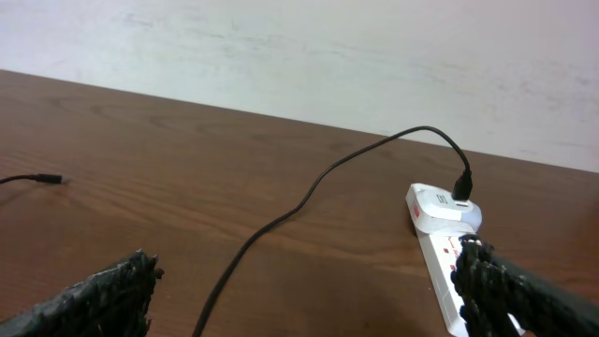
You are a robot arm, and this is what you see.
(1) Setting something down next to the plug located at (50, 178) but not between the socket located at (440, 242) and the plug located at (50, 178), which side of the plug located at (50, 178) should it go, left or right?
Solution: Left
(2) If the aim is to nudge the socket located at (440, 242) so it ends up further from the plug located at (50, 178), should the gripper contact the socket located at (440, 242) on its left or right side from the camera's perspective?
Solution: Left
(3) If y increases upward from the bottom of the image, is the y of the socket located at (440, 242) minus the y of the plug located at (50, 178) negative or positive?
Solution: Negative
